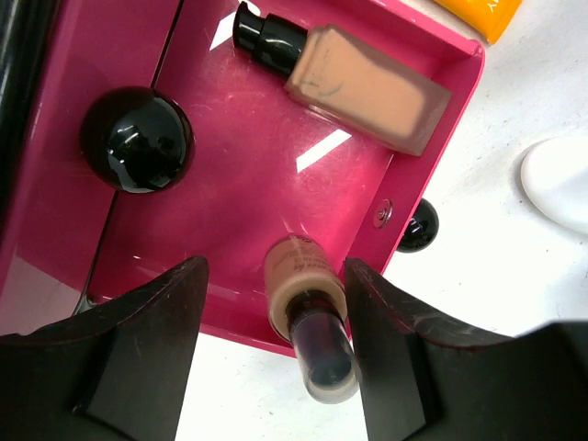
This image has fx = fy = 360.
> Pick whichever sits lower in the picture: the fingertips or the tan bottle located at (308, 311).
The tan bottle located at (308, 311)
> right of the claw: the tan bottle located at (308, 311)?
Yes
